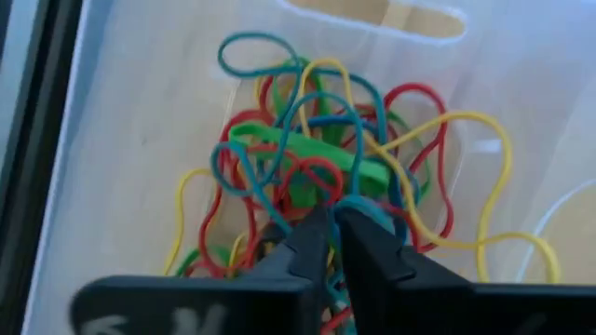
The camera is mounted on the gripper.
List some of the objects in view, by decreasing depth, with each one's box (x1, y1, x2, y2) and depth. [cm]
1. clear plastic bin: [23, 0, 596, 334]; 16.5 cm
2. yellow rubber band: [163, 168, 220, 275]; 16.4 cm
3. green rubber band: [175, 246, 231, 276]; 15.5 cm
4. yellow rubber band: [227, 232, 248, 278]; 15.1 cm
5. red rubber band: [259, 75, 319, 115]; 14.9 cm
6. red rubber band: [336, 104, 399, 156]; 13.7 cm
7. yellow rubber band: [298, 59, 561, 283]; 13.5 cm
8. green rubber band: [288, 183, 318, 208]; 12.7 cm
9. red rubber band: [379, 202, 421, 252]; 12.3 cm
10. green rubber band: [228, 122, 389, 198]; 12.0 cm

